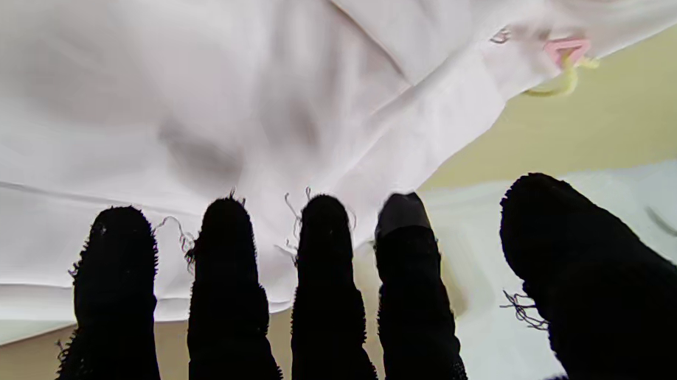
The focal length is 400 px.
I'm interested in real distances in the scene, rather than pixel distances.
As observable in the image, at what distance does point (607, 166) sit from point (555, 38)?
24.33 inches

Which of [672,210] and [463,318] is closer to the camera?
[463,318]

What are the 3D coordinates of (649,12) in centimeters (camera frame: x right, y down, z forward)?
(14.9, -8.5, 19.3)

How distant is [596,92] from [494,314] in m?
0.290

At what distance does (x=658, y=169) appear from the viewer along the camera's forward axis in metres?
0.828

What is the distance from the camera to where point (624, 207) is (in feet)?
2.480

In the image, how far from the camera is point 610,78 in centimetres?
37.3

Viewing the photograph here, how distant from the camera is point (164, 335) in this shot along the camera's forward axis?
40.7 cm

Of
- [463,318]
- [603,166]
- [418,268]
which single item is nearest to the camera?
[418,268]

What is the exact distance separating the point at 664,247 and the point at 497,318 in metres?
0.468

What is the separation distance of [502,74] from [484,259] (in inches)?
14.77

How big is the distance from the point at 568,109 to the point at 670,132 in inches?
13.48

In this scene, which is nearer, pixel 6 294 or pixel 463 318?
pixel 6 294

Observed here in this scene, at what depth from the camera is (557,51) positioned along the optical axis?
0.228 meters

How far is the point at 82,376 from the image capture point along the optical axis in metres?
0.081

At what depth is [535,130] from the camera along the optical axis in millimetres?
443

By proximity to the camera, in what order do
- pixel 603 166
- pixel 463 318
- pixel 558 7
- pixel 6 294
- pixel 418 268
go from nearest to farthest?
pixel 418 268 < pixel 558 7 < pixel 6 294 < pixel 463 318 < pixel 603 166

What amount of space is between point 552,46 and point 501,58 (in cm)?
2.6

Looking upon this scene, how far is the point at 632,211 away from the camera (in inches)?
30.05

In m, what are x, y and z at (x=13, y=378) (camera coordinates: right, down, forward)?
(-0.287, 0.167, 0.349)

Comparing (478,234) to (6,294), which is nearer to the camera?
(6,294)

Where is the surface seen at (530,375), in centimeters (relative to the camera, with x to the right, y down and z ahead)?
(23.1, 22.3, 50.2)

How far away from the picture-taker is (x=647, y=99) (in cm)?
45.7
